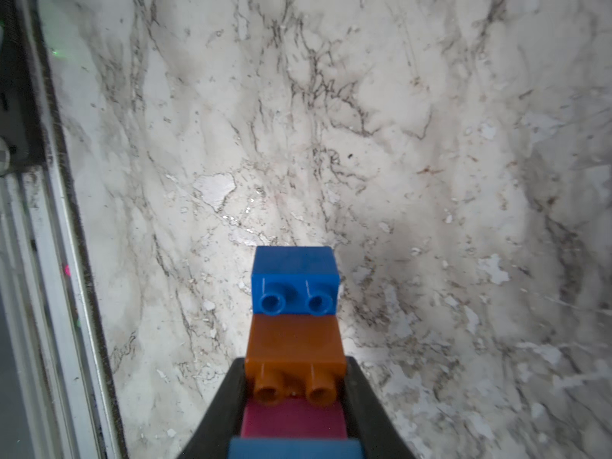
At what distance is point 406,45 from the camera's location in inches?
5.61

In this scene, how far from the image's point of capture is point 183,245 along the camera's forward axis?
0.176m

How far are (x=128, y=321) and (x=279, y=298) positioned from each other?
0.170 metres

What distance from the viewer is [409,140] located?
0.146m

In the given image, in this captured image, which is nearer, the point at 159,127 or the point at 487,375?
the point at 487,375

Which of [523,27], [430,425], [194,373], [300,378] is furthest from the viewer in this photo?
[194,373]

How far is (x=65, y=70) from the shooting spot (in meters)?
0.185

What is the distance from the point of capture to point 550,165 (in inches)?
5.33

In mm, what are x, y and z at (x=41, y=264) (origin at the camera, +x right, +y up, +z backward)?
(-221, -27, -198)

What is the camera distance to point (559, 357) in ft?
0.462

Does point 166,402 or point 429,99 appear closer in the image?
point 429,99

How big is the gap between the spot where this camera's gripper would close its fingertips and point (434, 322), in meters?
0.095

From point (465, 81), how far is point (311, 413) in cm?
15.9

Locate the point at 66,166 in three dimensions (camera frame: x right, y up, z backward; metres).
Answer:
(-0.191, 0.047, -0.191)

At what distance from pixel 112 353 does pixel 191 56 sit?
0.216 meters

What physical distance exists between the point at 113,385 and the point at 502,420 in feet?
0.875

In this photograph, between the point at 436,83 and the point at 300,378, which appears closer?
the point at 300,378

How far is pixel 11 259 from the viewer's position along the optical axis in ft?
0.658

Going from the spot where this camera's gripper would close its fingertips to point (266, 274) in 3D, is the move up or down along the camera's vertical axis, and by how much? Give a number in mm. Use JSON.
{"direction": "up", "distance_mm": 36}

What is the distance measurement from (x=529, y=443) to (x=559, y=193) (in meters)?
0.123

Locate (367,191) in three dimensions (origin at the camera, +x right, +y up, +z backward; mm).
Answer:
(34, 21, -151)

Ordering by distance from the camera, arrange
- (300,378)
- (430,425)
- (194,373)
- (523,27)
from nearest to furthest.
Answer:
(300,378), (523,27), (430,425), (194,373)

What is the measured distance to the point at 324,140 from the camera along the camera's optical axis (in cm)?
15.4

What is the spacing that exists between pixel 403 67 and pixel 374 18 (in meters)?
0.031

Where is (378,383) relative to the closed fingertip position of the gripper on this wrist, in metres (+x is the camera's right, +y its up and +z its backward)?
(0.049, -0.035, -0.063)

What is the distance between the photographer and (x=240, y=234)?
0.167 meters

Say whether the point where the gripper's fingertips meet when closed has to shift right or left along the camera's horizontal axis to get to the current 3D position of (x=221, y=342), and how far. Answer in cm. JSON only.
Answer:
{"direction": "left", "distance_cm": 5.3}
